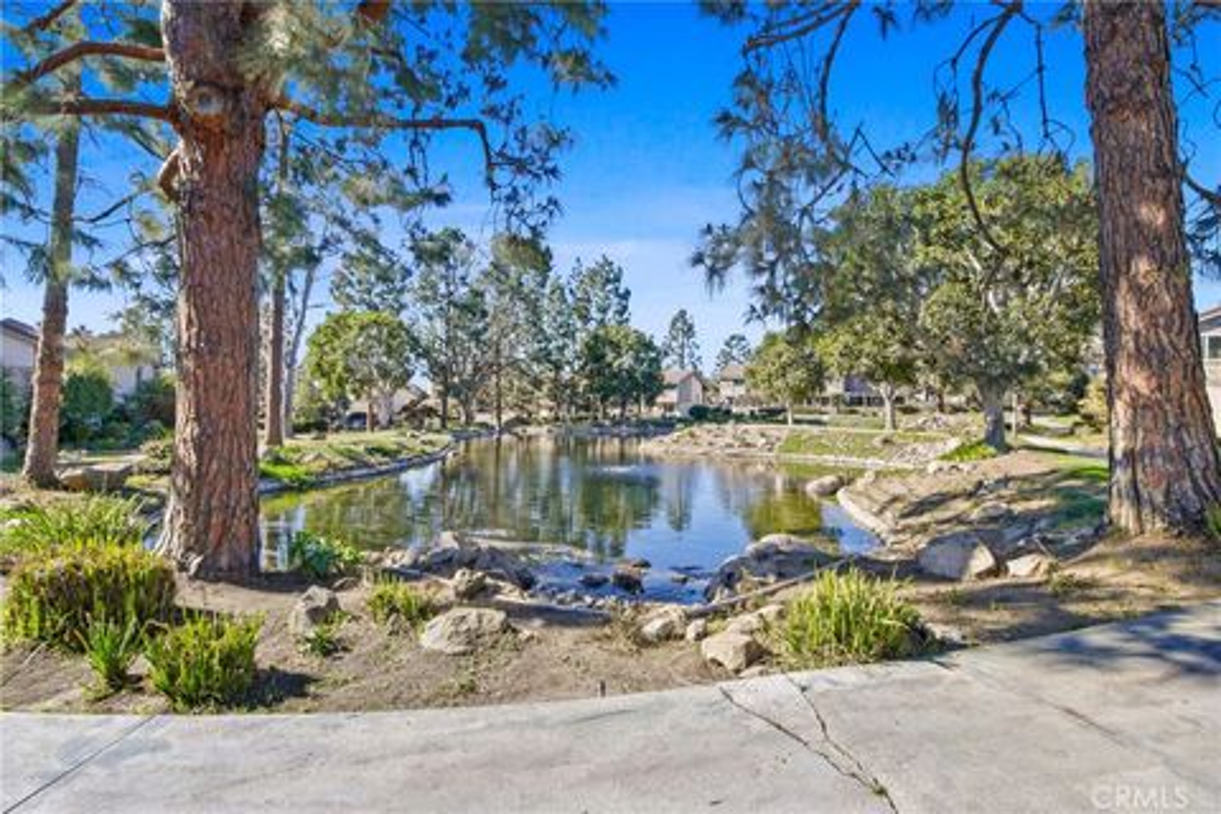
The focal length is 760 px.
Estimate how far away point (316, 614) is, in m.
4.133
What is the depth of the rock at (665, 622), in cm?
416.0
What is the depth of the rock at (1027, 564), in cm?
529.7
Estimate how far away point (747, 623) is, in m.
4.012
